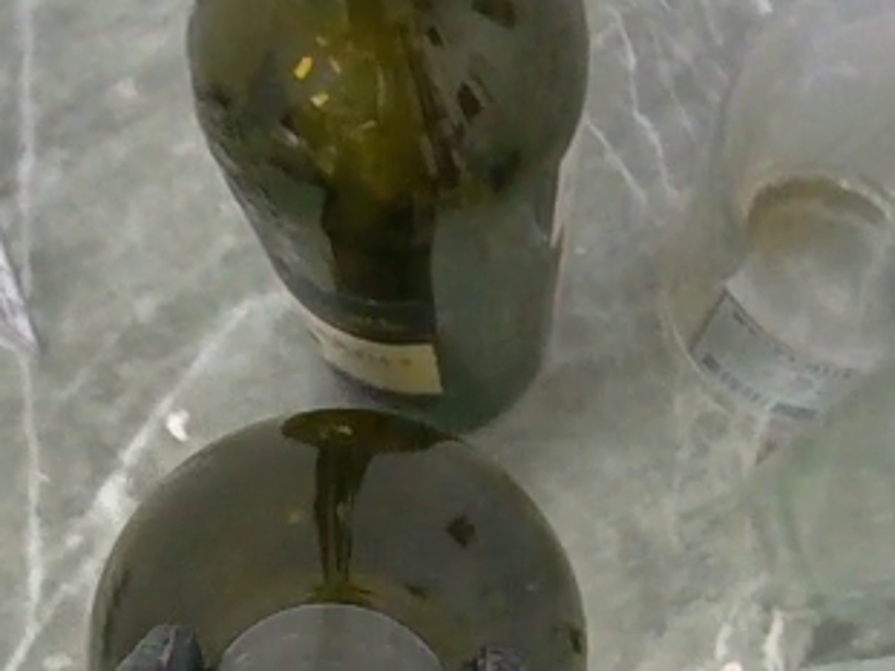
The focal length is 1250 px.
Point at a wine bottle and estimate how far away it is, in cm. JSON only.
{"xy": [384, 41], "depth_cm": 19.8}
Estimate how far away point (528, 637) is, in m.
0.179
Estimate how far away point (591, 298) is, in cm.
40.8
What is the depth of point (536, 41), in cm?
21.5
